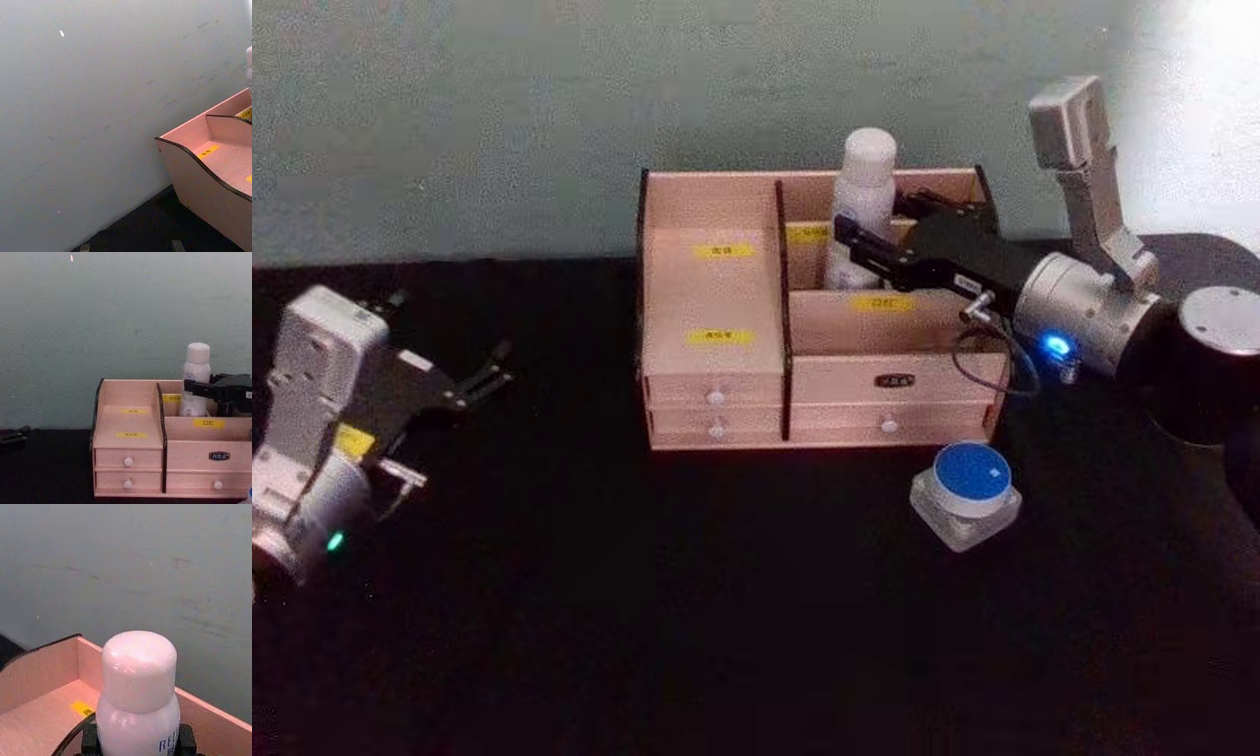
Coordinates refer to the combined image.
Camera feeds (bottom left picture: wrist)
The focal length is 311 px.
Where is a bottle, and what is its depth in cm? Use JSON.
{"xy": [140, 701], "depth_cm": 12.6}
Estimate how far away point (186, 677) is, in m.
0.360
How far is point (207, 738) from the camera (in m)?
0.244
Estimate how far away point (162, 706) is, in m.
0.132
